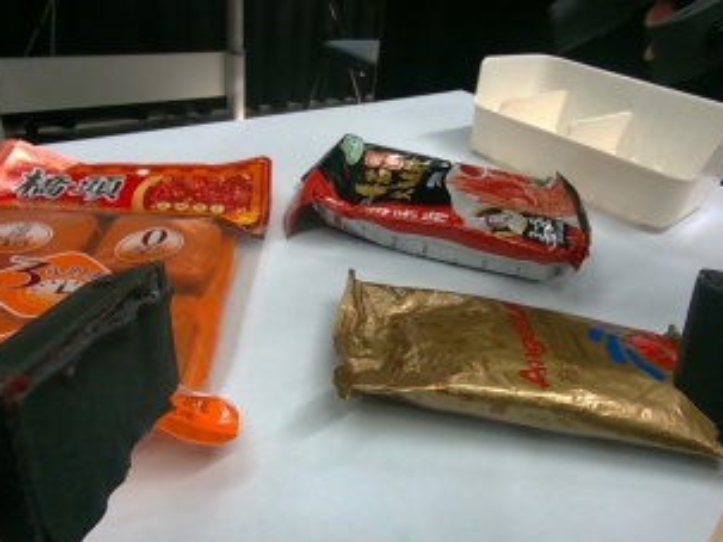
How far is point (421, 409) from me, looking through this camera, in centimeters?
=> Maybe 23.9 cm.
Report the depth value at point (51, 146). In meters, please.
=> About 0.432 m.
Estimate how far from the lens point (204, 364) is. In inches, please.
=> That's 9.5 in.
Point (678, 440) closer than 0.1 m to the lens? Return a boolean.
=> false
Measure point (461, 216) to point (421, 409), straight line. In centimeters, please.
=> Estimated: 15.3 cm.
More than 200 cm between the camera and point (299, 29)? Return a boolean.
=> true
